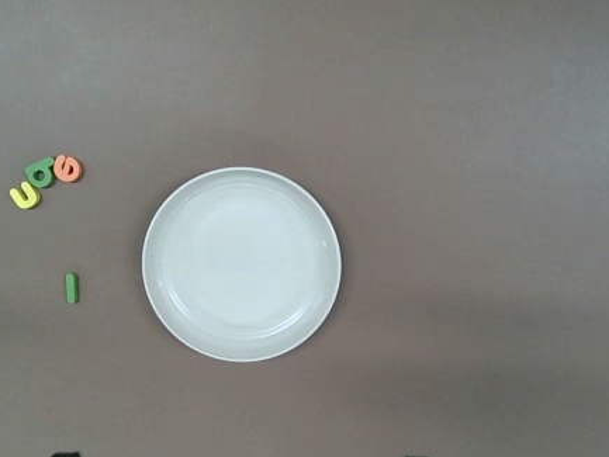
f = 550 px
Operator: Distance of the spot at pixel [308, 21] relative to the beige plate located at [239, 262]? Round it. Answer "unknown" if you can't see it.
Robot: 24 centimeters.
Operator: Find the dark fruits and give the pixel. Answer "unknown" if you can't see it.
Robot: unknown
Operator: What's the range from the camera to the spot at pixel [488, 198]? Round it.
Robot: 57 centimeters.
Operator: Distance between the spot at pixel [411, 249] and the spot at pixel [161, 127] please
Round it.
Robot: 28 centimeters.
